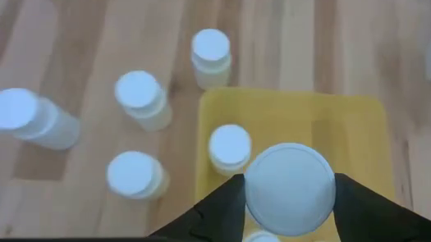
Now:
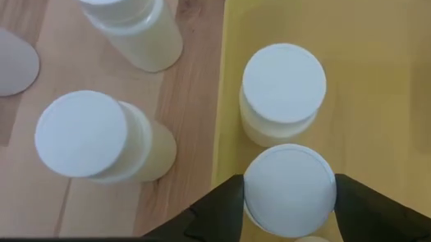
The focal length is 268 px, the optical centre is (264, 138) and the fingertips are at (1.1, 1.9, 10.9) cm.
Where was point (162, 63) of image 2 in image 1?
[160, 127]
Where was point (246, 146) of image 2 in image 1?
[213, 177]
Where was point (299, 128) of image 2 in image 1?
[240, 165]
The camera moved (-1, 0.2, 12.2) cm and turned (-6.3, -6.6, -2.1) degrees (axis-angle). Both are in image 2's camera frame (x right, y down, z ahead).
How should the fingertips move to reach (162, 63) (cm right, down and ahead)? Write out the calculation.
In image 1: (160, 127)
Lens distortion: small
With the camera's turn undone = (160, 127) rotated by (6.3, 6.6, 2.1) degrees = (194, 95)
Disparity in x = 194 - 162 = 32 px
Pixels from centre = 194 - 264 = -70 px
Depth = (focal length * move right - pixels from centre * move ahead) / disparity = (268 * (-1) - (-70) * 12.2) / 32 = (-268 - (-854)) / 32 = 586 / 32 = 18.3 cm
Right of the camera = (x - centre x) * depth / focal length = (162 - 264) * 18.3 / 268 = -7.0 cm
Down from the camera = (y - centre y) * depth / focal length = (63 - 138) * 18.3 / 268 = -5.1 cm
From the fingertips = (right, down, depth) - fingertips = (-7.0, -5.1, 18.3) - (1.1, 1.9, 10.9) = (-8.1, -7.0, 7.4) cm
Between the fingers? no
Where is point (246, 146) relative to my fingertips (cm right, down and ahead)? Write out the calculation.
In image 1: (213, 177)
Lens distortion: small
With the camera's turn undone = (213, 177) rotated by (6.3, 6.6, 2.1) degrees = (244, 146)
Disparity in x = 244 - 246 = -2 px, too small to triangulate
Depth by eye: about 17.8 cm
Right of the camera = (x - centre x) * depth / focal length = (246 - 264) * 17.8 / 268 = -1.2 cm
Down from the camera = (y - centre y) * depth / focal length = (146 - 138) * 17.8 / 268 = 0.5 cm
From the fingertips = (right, down, depth) - fingertips = (-1.2, 0.5, 17.8) - (1.1, 1.9, 10.9) = (-2.3, -1.4, 6.9) cm
Between the fingers? no
